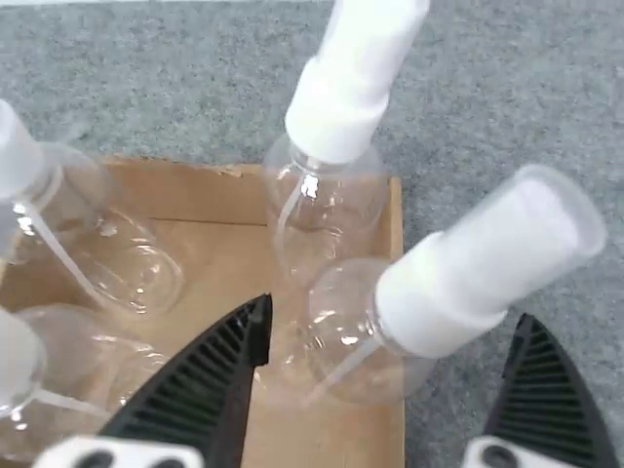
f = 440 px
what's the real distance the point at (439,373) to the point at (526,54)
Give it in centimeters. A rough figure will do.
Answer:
26 centimeters.
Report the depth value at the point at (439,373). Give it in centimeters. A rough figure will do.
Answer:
24 centimeters.
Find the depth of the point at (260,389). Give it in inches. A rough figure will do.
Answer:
10 inches.
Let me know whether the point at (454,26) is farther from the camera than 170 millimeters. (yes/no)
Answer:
Yes.
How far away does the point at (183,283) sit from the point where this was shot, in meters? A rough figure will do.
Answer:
0.27 meters.
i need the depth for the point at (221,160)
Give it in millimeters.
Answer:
306 millimeters.
